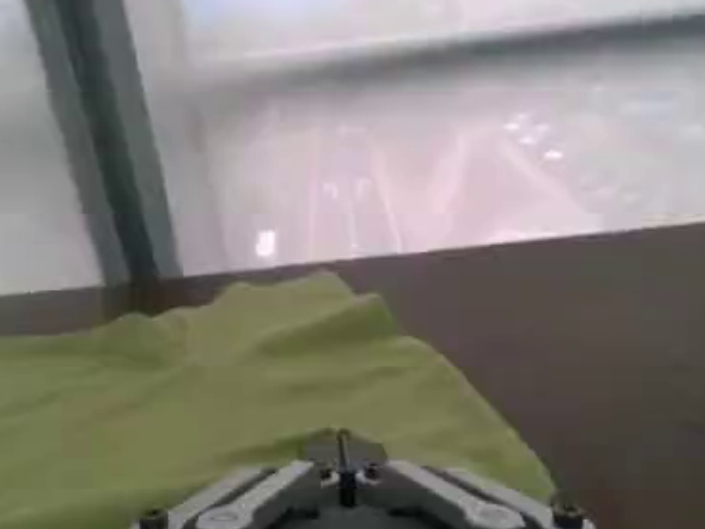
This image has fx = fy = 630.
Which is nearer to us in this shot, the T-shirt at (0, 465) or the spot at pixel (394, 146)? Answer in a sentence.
The closer one is the T-shirt at (0, 465).

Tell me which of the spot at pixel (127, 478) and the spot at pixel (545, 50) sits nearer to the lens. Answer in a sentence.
The spot at pixel (127, 478) sits closer.

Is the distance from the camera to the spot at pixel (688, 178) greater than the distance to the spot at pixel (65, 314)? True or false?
True

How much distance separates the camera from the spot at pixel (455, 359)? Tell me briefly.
Approximately 0.424 meters.

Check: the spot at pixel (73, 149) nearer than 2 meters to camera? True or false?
True

